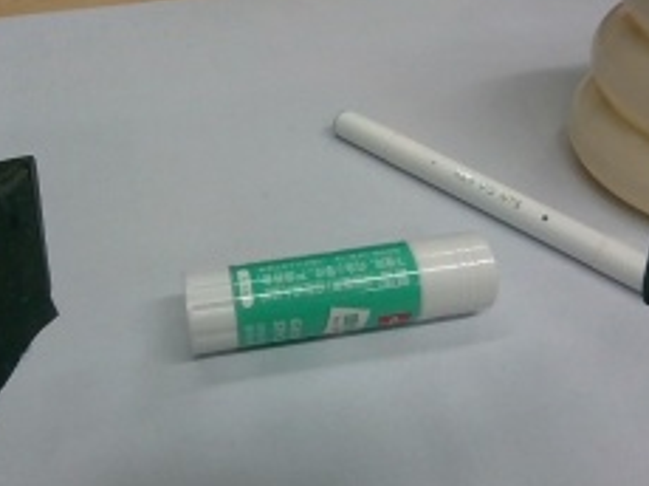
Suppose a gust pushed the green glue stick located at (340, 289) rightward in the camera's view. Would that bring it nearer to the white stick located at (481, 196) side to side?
yes
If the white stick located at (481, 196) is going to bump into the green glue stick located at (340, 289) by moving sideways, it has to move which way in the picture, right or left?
left
